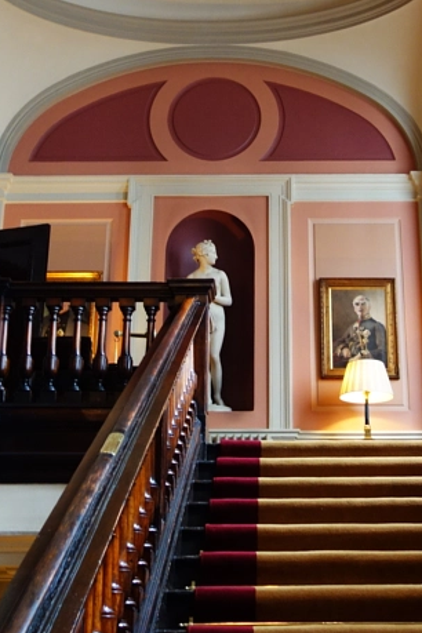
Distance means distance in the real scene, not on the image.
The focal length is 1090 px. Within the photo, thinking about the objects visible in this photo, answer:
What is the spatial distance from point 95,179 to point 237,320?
221 centimetres

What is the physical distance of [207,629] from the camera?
3989mm

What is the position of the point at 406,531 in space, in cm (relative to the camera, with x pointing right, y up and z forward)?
(83, -91, 471)

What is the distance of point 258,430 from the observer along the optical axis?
35.5 feet

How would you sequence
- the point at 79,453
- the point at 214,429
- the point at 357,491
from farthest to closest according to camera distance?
the point at 214,429, the point at 79,453, the point at 357,491

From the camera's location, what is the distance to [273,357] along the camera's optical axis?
11.1 meters

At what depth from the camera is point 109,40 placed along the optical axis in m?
11.8

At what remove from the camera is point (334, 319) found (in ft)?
36.8

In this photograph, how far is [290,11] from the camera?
1167 centimetres

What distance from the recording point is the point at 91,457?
11.0 feet

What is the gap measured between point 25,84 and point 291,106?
116 inches

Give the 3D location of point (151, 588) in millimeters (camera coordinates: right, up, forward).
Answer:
(-208, -949, 3968)

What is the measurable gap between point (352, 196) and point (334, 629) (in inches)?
320

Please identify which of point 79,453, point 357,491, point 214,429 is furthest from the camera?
point 214,429

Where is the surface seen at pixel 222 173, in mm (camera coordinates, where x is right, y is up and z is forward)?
(128, 1578, 11885)

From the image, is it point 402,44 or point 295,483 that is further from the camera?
point 402,44

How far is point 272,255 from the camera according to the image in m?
11.5

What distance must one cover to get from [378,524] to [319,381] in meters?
6.28

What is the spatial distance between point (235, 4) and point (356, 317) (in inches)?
146

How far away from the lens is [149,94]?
1213 cm

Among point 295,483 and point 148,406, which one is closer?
point 148,406

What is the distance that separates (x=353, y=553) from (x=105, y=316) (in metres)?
3.06

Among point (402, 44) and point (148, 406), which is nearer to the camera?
point (148, 406)
